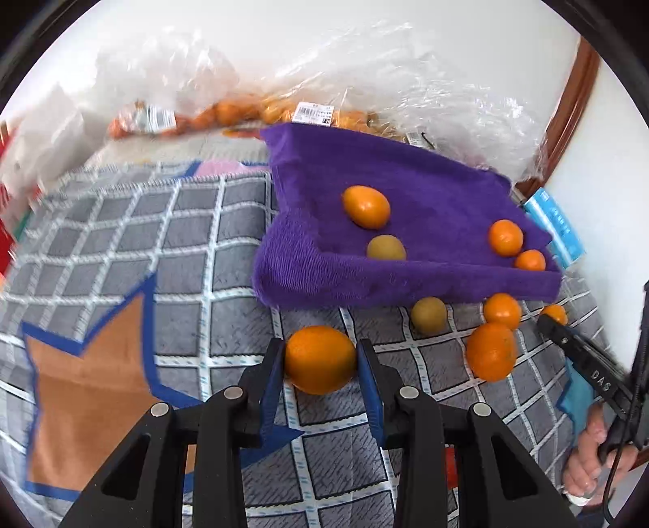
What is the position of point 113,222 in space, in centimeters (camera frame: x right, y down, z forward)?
(-17.1, -5.0, 14.9)

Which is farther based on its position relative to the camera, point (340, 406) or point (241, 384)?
point (340, 406)

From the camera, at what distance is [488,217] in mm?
274

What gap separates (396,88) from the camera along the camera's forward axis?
291 millimetres

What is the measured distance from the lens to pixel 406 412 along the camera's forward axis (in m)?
0.070

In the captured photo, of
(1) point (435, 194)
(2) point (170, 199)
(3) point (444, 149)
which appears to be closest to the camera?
(2) point (170, 199)

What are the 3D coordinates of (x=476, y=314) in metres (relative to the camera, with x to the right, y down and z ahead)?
(0.127, 0.026, 0.174)

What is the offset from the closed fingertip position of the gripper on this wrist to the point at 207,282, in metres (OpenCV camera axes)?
(-0.067, -0.035, 0.007)

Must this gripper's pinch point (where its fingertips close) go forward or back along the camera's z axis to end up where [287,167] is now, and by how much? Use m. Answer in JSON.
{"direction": "forward", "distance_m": 0.035}

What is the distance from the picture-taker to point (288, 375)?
10.6 cm

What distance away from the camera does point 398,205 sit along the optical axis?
229mm

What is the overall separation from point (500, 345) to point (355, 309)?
10.0cm

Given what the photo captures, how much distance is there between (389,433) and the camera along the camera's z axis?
0.210 ft

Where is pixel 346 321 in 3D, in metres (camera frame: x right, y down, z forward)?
(0.015, 0.023, 0.145)

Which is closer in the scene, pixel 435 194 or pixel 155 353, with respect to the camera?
pixel 155 353

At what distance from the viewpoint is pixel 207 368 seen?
0.110 metres

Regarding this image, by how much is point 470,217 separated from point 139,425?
338 mm

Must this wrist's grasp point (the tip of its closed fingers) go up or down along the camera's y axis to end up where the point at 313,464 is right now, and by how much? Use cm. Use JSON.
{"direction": "down", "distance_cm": 4.9}

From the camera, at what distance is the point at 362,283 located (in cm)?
13.4

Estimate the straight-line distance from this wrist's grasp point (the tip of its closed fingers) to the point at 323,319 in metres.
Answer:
0.018

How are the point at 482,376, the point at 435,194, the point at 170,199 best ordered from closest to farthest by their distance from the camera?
the point at 482,376 → the point at 170,199 → the point at 435,194

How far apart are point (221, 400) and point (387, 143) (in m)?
0.305

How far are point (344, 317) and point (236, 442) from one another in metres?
0.097

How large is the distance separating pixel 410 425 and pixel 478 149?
432mm

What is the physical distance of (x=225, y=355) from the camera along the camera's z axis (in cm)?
11.6

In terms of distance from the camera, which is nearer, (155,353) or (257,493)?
(257,493)

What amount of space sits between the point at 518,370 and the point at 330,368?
17.1 cm
